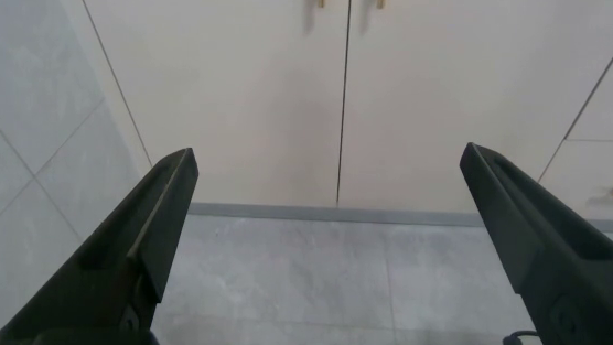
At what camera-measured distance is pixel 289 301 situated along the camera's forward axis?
2.556 ft

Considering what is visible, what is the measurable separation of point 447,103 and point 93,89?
1.949ft

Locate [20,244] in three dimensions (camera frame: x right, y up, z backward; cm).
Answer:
(-37.7, -9.4, -46.2)

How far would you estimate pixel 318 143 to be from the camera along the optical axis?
2.224 feet

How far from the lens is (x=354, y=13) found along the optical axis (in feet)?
1.656

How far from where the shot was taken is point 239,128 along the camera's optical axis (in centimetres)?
66.0

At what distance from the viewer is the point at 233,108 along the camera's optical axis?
0.629m

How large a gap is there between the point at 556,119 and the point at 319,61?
0.421 meters

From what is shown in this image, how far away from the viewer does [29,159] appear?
0.469m

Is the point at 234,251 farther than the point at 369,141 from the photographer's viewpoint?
Yes

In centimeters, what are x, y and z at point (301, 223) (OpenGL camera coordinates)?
(-1.4, -12.8, -90.9)

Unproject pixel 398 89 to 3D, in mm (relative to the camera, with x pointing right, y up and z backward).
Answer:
(150, 135, -587)

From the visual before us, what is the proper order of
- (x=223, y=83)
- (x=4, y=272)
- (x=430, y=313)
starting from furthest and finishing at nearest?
1. (x=430, y=313)
2. (x=223, y=83)
3. (x=4, y=272)

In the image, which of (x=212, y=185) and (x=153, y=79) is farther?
(x=212, y=185)

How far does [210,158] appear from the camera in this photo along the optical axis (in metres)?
0.718

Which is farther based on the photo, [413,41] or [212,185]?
[212,185]

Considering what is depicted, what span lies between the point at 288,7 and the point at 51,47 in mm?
342

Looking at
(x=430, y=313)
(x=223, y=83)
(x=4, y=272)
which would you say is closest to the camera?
(x=4, y=272)

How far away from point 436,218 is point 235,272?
0.505m

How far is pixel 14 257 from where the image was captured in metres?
0.455

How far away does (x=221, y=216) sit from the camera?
3.016 feet

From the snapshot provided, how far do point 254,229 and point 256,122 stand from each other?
34.3cm

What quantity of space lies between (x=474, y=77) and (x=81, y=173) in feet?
2.130
